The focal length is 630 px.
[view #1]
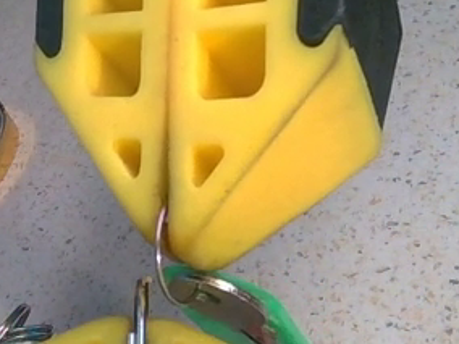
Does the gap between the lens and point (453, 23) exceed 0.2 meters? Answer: Yes
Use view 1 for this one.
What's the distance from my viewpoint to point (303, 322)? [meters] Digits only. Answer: 0.298
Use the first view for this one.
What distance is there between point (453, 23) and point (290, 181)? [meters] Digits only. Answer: 0.348
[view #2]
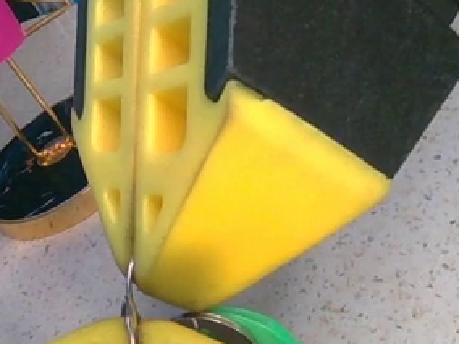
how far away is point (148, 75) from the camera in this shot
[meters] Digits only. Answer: 0.101
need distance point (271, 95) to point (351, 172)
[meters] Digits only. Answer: 0.019
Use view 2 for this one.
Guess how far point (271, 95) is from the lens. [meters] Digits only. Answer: 0.088
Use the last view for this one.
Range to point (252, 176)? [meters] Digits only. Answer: 0.092
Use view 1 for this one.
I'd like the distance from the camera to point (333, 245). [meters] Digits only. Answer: 0.322
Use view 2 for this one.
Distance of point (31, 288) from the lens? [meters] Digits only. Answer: 0.430
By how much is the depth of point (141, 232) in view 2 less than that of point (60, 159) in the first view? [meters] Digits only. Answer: 0.340
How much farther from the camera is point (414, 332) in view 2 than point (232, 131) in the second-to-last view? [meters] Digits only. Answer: 0.212
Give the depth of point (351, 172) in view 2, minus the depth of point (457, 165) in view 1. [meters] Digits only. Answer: -0.234
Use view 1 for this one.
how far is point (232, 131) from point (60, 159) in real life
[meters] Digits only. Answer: 0.373
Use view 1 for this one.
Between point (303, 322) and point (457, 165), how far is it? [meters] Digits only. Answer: 0.112
